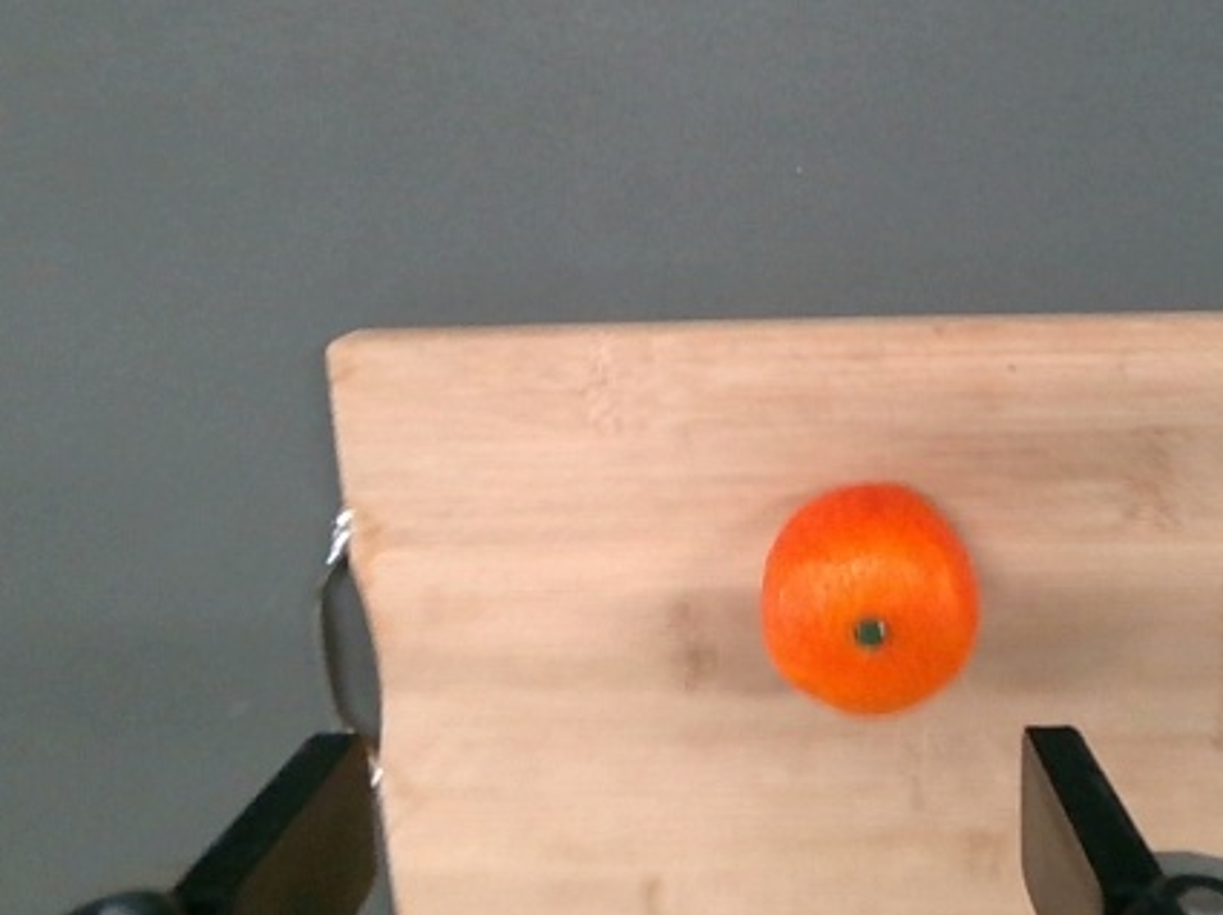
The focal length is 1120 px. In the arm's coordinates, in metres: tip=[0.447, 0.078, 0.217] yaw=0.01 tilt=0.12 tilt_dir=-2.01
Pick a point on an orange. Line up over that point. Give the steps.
Orange: pixel (870, 597)
Spot straight below the gripper: (772, 445)
Gap right in the image ≈ 0.031 m
Gap up in the image ≈ -0.032 m
Image right, in the arm's axes = (cos(yaw), sin(yaw)) = (cos(0.01), sin(0.01)) = (1.000, 0.010)
Image up, in the arm's axes = (-sin(yaw), cos(yaw)) = (-0.010, 1.000)
Move = gap right × image right + gap up × image up = 0.031 × (1.000, 0.010) + (-0.032) × (-0.010, 1.000) = (0.031, -0.032) m
New position = tip + move = (0.447, 0.078) + (0.031, -0.032) = (0.478, 0.046) m
Distance to move = √(0.031² + (-0.032)²) = 0.045 m
Already lined up (within 0.02 m)? 0.045 ≥ 0.02, so no
